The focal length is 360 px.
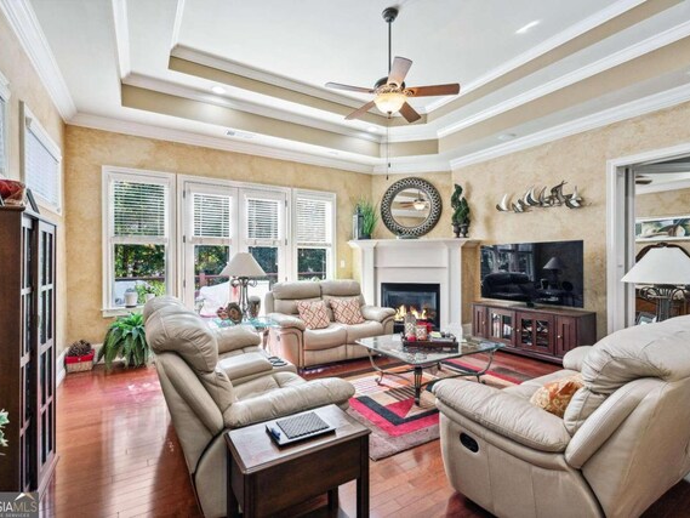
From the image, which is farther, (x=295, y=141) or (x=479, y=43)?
(x=295, y=141)

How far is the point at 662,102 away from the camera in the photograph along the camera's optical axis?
3.67 meters

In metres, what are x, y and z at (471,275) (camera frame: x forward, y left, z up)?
(5.84, -2.05, -0.27)

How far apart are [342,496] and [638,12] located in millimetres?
4375

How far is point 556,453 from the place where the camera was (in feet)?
4.94

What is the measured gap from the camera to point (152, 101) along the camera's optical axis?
421 cm

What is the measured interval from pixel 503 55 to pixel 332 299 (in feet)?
11.6

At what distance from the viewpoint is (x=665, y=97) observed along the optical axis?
363 cm

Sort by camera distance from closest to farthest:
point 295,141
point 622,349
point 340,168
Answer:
point 622,349 → point 295,141 → point 340,168

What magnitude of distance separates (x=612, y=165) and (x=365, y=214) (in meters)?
3.43

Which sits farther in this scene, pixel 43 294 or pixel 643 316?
pixel 643 316

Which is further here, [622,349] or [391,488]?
[391,488]

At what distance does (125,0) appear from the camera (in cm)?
282

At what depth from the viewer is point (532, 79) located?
402 cm

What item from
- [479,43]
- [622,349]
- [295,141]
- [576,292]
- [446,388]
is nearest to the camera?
[622,349]

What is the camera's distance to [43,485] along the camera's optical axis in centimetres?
207

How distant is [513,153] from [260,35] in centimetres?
375

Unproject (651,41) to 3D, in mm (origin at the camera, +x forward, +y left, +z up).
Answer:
(3257, -2801, 1982)

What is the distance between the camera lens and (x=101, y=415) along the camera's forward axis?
3053 millimetres

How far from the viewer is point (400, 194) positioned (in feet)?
20.8

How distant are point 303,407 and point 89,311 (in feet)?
12.4

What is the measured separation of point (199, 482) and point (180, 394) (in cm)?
43

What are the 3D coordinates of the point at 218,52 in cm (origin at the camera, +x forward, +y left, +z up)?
(391, 136, 223)
